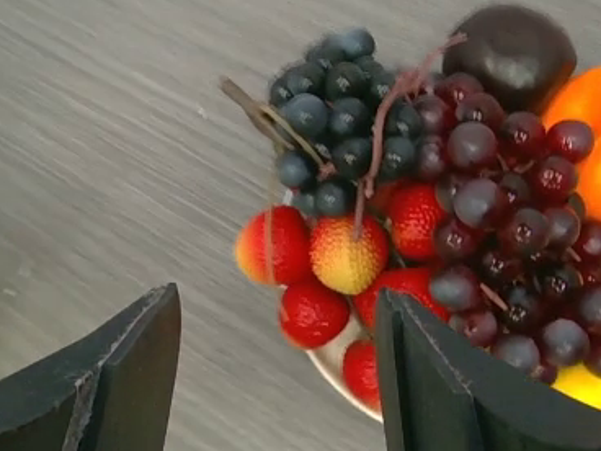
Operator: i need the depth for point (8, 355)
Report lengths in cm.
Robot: ~37.4 centimeters.
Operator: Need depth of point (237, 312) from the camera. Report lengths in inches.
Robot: ~14.3 inches.
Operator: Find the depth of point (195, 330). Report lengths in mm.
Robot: ~363 millimeters.
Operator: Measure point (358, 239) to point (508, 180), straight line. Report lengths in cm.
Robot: ~6.8 centimeters.
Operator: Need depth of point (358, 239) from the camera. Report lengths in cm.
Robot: ~28.3 centimeters.
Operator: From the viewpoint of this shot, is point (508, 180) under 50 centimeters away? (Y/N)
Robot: Y.
